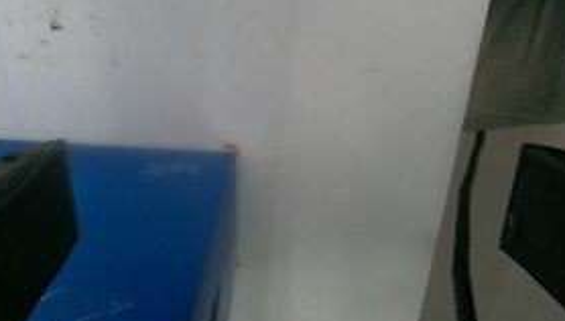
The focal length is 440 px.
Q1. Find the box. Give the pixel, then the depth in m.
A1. (120, 224), 0.212m

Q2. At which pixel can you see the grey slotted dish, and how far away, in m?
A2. not found

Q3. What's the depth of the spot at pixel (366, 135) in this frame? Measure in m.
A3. 0.289

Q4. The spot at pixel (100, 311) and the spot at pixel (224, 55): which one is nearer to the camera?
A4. spot at pixel (100, 311)

